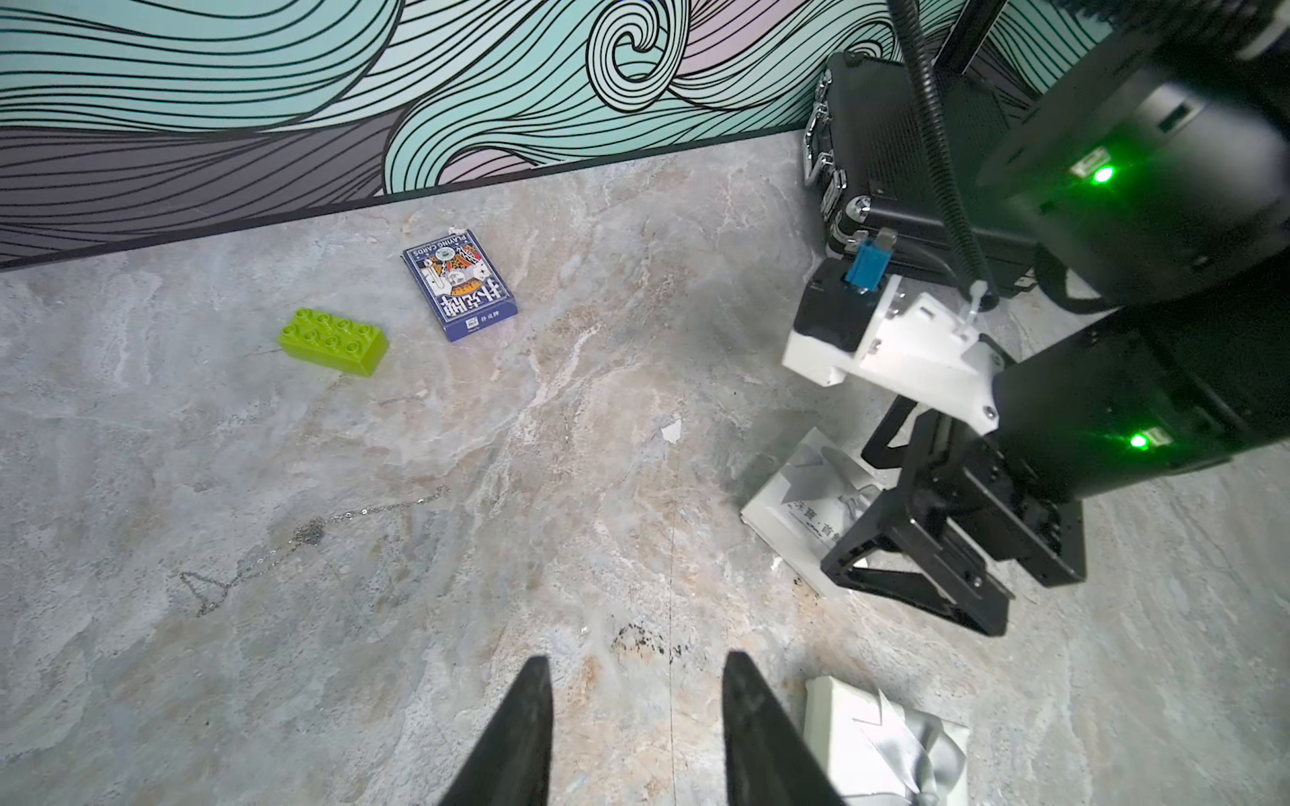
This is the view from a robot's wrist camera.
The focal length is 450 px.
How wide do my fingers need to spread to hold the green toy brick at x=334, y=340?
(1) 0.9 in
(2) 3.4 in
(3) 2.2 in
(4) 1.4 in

(4) 1.4 in

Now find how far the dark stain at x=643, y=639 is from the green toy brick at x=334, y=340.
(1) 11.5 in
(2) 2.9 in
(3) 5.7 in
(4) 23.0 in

(1) 11.5 in

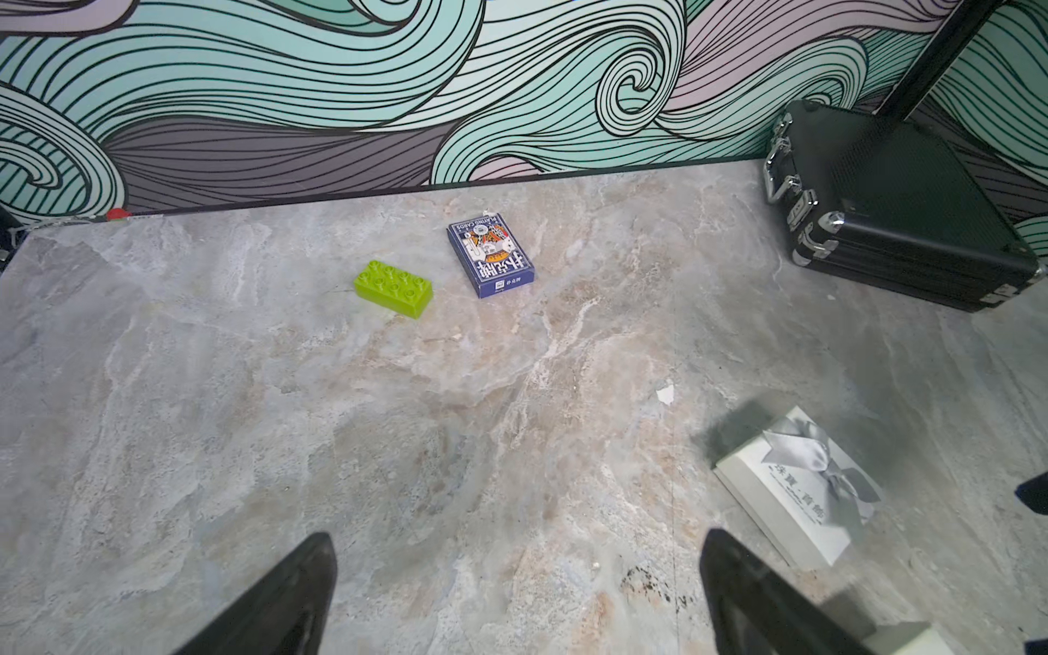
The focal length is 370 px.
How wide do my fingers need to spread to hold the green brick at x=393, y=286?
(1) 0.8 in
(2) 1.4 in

(2) 1.4 in

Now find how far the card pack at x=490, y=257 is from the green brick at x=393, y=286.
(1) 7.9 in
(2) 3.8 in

(2) 3.8 in

